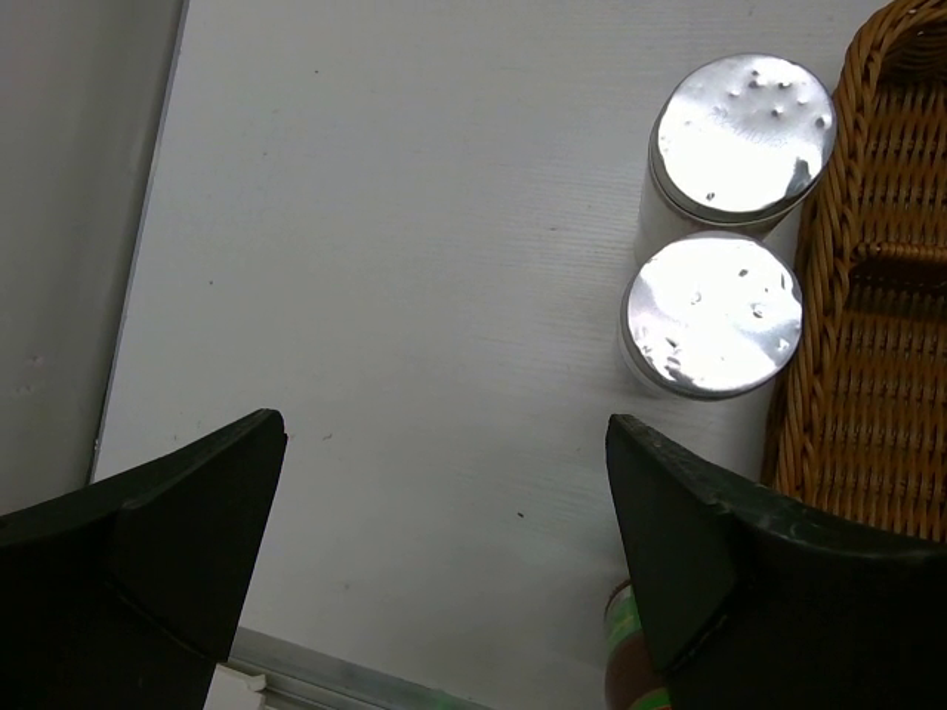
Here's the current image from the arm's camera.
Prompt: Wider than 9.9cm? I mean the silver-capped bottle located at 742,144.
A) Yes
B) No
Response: B) No

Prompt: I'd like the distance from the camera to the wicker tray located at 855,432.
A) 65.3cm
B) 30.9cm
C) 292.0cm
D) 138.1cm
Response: B) 30.9cm

